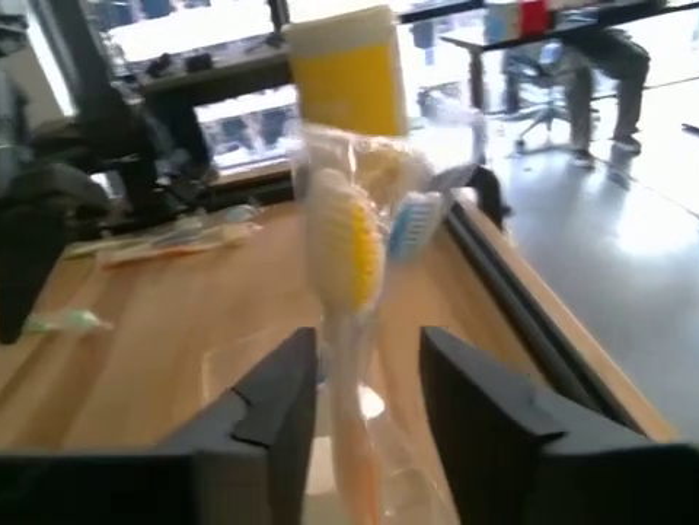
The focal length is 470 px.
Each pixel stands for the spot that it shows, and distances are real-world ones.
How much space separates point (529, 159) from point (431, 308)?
2.924m

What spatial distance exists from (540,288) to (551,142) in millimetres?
3158

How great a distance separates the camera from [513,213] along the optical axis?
7.914 feet

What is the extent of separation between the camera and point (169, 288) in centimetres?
48.5

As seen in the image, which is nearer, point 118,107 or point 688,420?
point 118,107

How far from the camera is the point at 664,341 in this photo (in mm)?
1483

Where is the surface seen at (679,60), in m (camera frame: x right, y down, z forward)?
(2.263, -1.387, 3.306)

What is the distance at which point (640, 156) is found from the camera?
275.7cm

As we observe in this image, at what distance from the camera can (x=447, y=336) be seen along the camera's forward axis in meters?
0.099

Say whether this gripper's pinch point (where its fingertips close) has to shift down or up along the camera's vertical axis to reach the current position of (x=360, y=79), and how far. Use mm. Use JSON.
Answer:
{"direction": "up", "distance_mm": 184}

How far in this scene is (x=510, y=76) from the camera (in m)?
3.268

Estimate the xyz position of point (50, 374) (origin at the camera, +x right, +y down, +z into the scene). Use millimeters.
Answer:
(-253, 94, 385)

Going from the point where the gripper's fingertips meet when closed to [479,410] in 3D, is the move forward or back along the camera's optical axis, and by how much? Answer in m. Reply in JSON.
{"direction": "back", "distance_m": 0.035}

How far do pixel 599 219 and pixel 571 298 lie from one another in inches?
25.89

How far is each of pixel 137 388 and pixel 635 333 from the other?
1.612 meters

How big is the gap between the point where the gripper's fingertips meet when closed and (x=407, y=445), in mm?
183

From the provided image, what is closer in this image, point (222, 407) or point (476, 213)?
point (222, 407)

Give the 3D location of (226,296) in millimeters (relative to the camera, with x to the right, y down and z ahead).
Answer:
(-119, 33, 451)

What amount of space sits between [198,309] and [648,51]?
304.2 centimetres

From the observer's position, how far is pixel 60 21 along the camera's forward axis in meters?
0.524

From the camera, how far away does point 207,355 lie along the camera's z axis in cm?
37.4

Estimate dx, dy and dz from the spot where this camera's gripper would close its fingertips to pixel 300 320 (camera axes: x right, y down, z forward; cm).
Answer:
(-4.7, 3.0, 28.7)

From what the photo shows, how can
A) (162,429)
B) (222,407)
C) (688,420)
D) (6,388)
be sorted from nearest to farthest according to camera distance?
(222,407) < (162,429) < (6,388) < (688,420)

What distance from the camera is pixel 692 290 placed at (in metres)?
1.669

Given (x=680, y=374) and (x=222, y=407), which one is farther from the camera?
(x=680, y=374)

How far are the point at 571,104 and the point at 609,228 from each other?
104.0cm

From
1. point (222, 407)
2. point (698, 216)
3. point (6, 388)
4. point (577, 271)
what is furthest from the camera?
point (698, 216)
